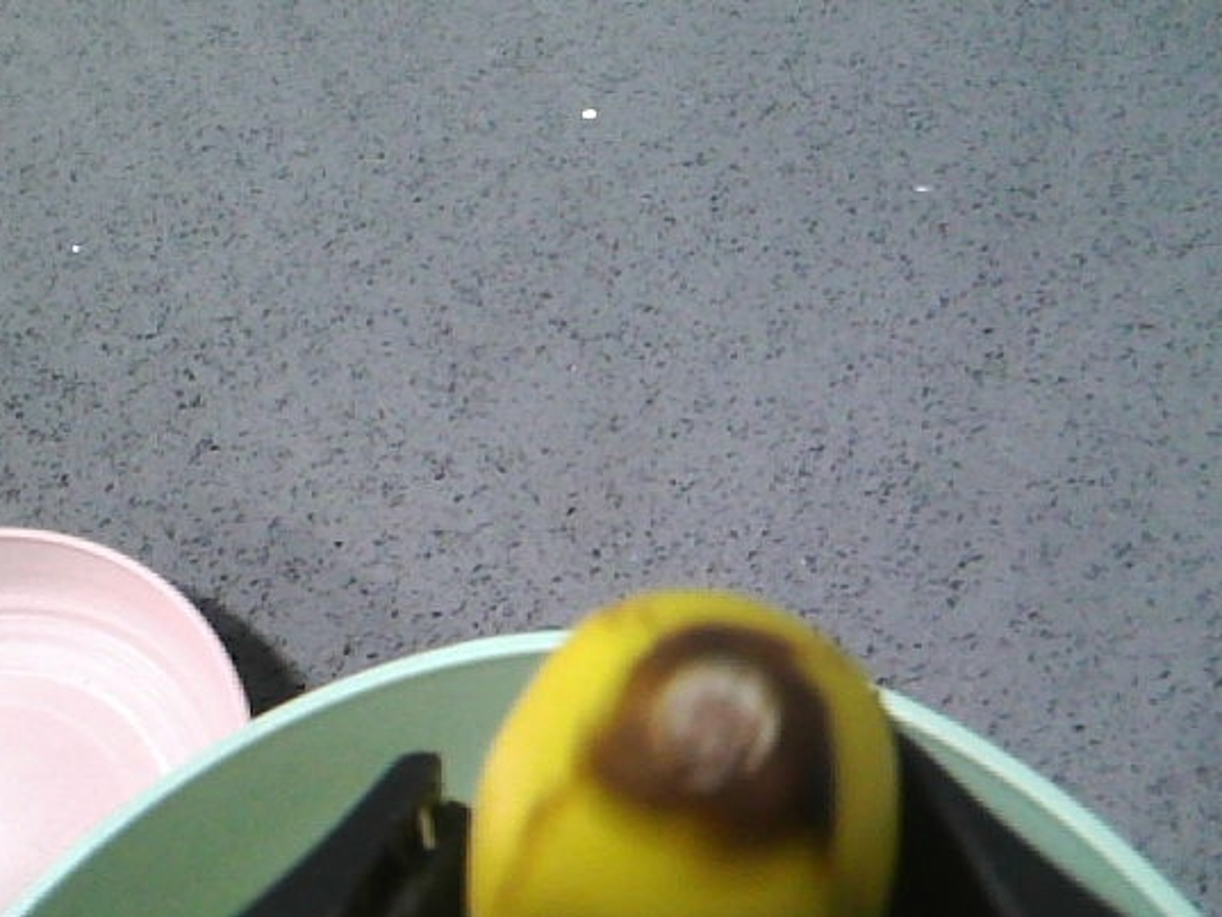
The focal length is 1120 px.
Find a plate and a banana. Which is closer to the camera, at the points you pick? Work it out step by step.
Plate: at (71, 676), depth ≈ 29.5 cm
Banana: at (681, 863), depth ≈ 8.5 cm
Comparison: 8.5 < 29.5
Answer: banana
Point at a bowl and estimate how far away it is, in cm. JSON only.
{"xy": [192, 852], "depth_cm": 17.8}
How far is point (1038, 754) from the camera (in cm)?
26.1
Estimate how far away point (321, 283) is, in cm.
38.5
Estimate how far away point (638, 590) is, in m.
0.299
